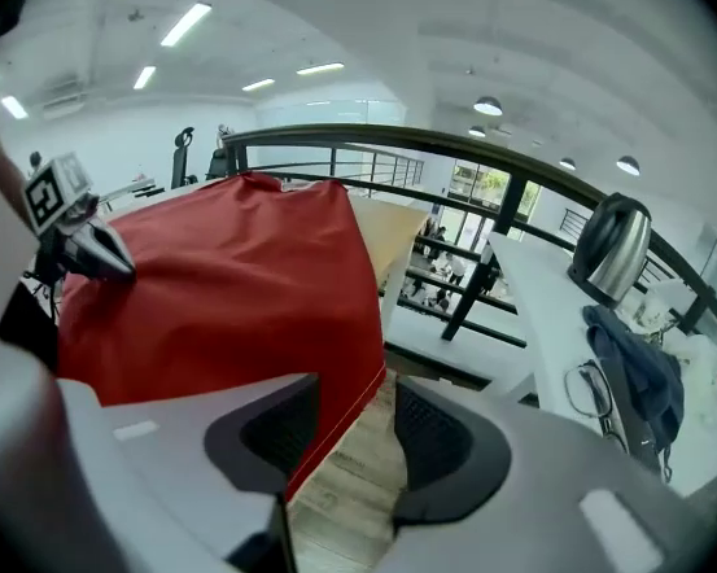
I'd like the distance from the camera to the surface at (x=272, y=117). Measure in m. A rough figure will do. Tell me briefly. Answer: About 4.65 m.
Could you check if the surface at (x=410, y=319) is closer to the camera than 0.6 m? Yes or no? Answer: no
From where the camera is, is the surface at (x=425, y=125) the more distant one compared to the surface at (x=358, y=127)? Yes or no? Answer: yes
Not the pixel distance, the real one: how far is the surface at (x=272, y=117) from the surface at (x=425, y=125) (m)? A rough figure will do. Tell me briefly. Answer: About 4.79 m.
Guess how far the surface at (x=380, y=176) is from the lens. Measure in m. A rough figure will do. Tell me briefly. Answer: About 3.66 m.
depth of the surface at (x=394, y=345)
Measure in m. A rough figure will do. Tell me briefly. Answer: That's 0.95 m.
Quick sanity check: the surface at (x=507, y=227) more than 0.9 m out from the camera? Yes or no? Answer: no
